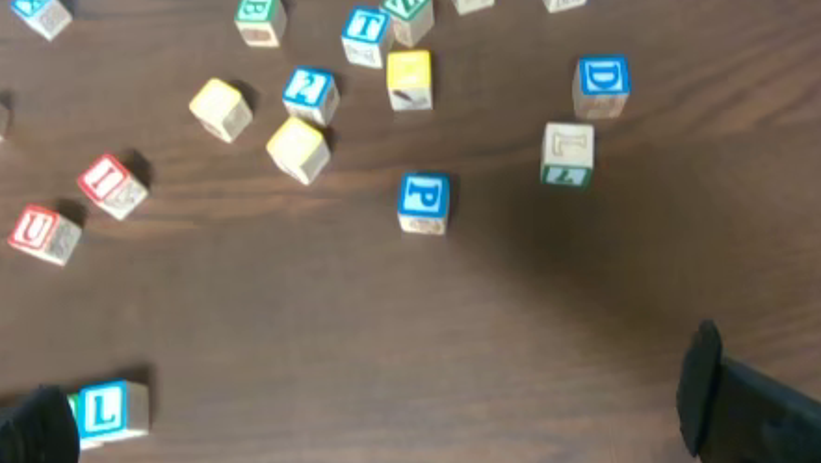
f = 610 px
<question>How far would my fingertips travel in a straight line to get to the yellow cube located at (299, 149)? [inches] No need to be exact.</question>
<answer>13</answer>
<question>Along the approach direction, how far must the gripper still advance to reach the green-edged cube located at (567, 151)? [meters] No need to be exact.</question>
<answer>0.29</answer>
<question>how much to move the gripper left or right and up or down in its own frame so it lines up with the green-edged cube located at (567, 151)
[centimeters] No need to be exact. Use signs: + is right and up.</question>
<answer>13, -6</answer>
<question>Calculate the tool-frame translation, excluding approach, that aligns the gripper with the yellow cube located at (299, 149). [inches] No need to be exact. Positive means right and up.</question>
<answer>-2, -3</answer>
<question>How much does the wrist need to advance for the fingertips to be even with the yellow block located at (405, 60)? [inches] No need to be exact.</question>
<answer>14</answer>
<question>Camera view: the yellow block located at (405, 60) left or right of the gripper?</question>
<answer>right</answer>
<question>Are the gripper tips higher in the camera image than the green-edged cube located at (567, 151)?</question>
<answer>no</answer>
